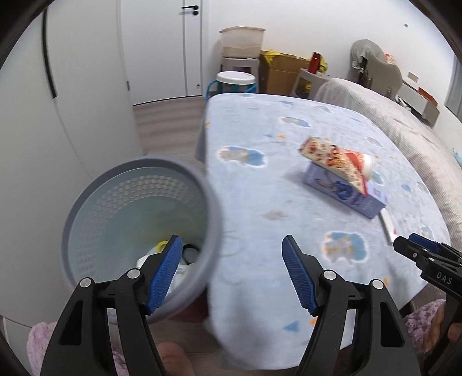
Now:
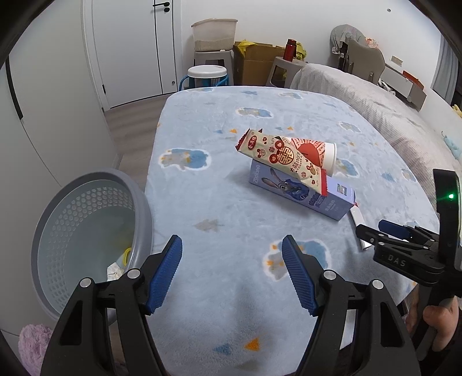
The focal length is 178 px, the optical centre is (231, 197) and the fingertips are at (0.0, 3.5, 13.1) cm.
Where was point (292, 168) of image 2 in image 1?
[344, 171]
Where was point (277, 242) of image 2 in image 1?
[329, 232]
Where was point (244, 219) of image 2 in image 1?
[302, 212]
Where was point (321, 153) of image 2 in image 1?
[361, 161]
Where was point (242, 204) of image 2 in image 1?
[299, 199]
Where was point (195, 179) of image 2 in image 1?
[256, 175]
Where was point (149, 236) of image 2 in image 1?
[219, 222]
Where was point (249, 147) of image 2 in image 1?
[309, 151]
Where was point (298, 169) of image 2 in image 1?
[349, 172]
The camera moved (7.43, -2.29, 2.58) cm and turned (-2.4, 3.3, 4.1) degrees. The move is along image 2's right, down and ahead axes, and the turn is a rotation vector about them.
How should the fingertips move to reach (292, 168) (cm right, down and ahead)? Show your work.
Same point in image 1: (344, 171)
Lens distortion: too large to triangulate
Depth ≈ 19.6 cm
Right of the camera ≈ 7.0 cm
Down from the camera ≈ -3.4 cm
From the fingertips = (right, down, depth) − fingertips = (7.0, -3.4, 19.6) − (0.0, 3.5, 13.1) = (7.0, -6.9, 6.5) cm
Would closing now pinch that exact spot? no
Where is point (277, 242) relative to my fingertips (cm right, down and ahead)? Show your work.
Same point in image 1: (329, 232)
Lens distortion: too large to triangulate
Depth ≈ 20.5 cm
Right of the camera ≈ 5.4 cm
Down from the camera ≈ 5.4 cm
From the fingertips = (right, down, depth) − fingertips = (5.4, 5.4, 20.5) − (0.0, 3.5, 13.1) = (5.4, 1.9, 7.4) cm
Would closing now pinch that exact spot? no
